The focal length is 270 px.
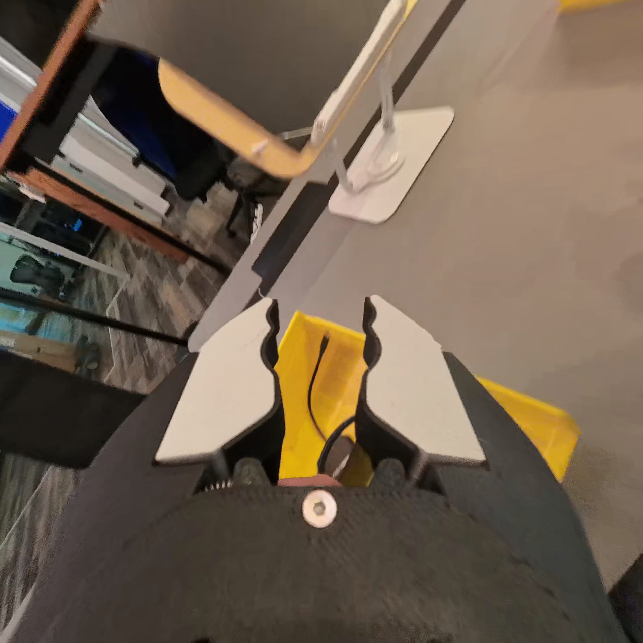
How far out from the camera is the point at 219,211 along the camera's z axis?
2618 mm

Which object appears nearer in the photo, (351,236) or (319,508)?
(319,508)

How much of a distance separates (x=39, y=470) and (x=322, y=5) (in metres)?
4.802

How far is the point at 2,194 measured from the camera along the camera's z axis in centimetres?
453.7

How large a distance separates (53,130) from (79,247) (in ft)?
16.282

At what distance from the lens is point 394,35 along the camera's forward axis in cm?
36.0

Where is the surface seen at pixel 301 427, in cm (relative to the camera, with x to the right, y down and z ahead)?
(-3.1, 16.4, 41.8)

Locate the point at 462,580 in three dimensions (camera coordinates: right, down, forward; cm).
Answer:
(2.1, 3.9, 4.1)

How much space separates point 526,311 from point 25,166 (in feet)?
6.402

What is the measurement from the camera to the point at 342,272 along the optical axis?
1.575ft

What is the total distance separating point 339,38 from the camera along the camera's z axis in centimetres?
34.8

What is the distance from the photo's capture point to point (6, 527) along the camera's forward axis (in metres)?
3.127

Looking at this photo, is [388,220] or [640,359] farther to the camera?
[388,220]

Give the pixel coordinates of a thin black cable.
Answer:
(313, 379)

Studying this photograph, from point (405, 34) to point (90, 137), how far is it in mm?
3983

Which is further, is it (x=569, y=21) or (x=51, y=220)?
(x=51, y=220)

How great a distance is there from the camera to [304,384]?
1.367ft

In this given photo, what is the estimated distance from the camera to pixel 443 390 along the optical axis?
77 millimetres
